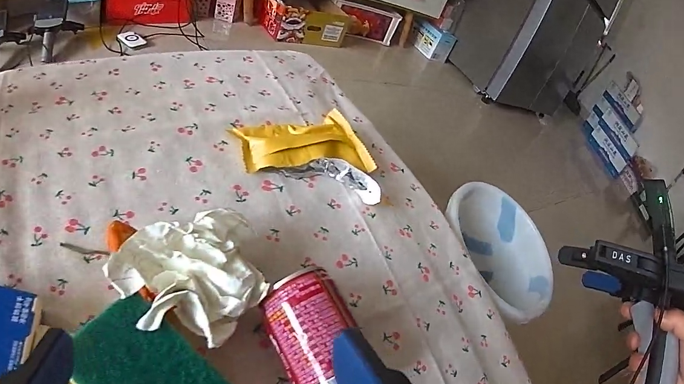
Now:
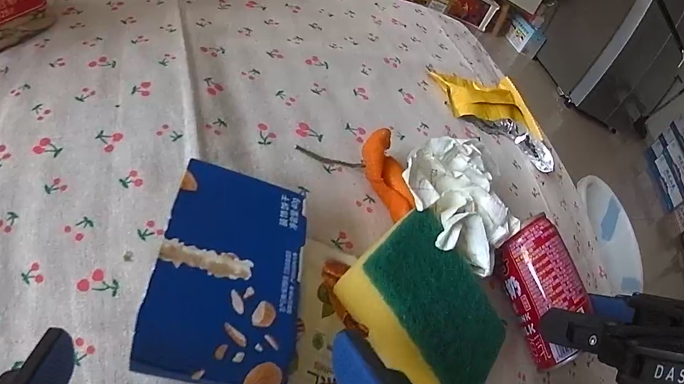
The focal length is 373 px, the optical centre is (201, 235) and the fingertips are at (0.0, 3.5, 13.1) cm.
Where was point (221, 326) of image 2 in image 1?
out of view
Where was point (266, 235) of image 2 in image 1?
[1, 329]
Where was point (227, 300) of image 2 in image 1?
out of view
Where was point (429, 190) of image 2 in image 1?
[134, 278]
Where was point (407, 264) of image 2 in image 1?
[96, 349]
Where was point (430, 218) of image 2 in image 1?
[136, 303]
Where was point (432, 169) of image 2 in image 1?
[141, 257]
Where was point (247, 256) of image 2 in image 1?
out of view
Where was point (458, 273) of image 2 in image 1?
[168, 349]
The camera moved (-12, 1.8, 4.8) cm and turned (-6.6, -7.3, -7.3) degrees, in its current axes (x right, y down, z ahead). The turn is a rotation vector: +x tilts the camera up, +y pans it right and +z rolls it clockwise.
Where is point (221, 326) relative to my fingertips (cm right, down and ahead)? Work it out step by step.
Same point in image 1: out of view, so can't triangulate
Estimated depth ≈ 13.1 cm
Right of the camera = (x - centre x) · depth / focal length = (221 - 201) · 13.1 / 373 = 0.7 cm
Down from the camera = (y - centre y) · depth / focal length = (326 - 235) · 13.1 / 373 = 3.2 cm
Offset = (right, down, depth) - fingertips = (0.7, 3.2, 13.1) - (0.0, 3.5, 13.1) = (0.7, -0.3, 0.0) cm
Would the fingertips close on that exact spot? yes
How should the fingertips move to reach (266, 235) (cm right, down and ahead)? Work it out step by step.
Same point in image 1: (1, 329)
Lens distortion: too large to triangulate
Estimated depth ≈ 15.2 cm
Right of the camera = (x - centre x) · depth / focal length = (266 - 201) · 15.2 / 373 = 2.6 cm
Down from the camera = (y - centre y) · depth / focal length = (235 - 235) · 15.2 / 373 = 0.0 cm
Offset = (right, down, depth) - fingertips = (2.6, 0.0, 15.2) - (0.0, 3.5, 13.1) = (2.6, -3.5, 2.1) cm
Would the fingertips close on that exact spot? no
